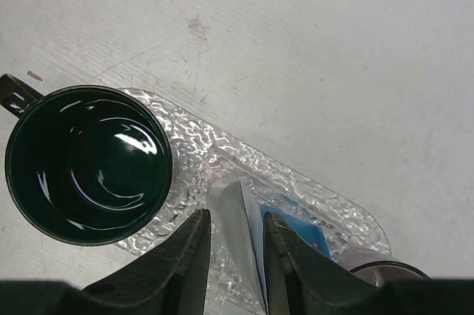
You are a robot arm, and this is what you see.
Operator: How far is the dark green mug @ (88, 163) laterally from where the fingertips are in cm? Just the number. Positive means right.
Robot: -11.1
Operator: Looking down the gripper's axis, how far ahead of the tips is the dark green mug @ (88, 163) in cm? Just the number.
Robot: 10.5
